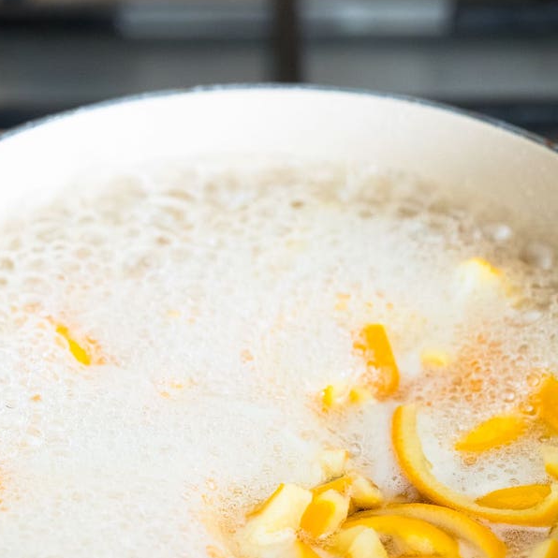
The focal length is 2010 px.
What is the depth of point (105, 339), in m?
0.762
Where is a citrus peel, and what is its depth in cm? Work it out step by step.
Position in the image: (460, 529)
Edge pixels: (394, 505), (506, 552)
Span in pixels = sqrt((506 - 394)**2 + (552 - 505)**2) = 121 px
Physical span ~ 4.0 cm
Depth = focal length * physical span / span in pixels = 2010 * 4.0 / 121 = 66.4 cm
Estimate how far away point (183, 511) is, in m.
0.676
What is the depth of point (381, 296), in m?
0.785
